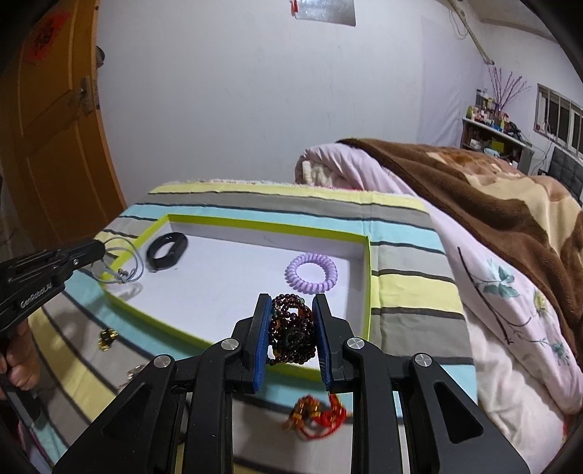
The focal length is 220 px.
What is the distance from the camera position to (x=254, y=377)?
0.213 ft

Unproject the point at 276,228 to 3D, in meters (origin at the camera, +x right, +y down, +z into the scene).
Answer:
(-0.016, -0.019, 0.261)

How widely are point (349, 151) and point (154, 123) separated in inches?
42.63

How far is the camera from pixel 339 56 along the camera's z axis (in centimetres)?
97.0

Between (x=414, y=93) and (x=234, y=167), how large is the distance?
1436mm

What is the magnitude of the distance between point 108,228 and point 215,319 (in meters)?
0.341

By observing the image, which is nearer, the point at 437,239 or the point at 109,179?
the point at 437,239

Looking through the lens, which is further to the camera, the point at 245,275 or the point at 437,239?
the point at 437,239

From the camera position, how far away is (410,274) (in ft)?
0.728

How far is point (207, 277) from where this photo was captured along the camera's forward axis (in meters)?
0.235

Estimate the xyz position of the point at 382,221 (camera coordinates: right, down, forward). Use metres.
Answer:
(0.134, -0.033, 0.304)

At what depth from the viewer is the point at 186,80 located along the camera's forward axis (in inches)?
34.14

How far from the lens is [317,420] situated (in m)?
0.114

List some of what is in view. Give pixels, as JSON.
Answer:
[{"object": "thin grey cord bracelet", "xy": [126, 268]}, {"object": "orange door", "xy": [55, 146]}, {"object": "purple coil hair tie", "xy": [312, 272]}, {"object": "black wristband", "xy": [167, 251]}]

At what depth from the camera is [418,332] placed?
0.167m

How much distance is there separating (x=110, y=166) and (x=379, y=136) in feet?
5.368

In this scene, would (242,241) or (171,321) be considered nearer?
(171,321)

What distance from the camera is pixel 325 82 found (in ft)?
3.498
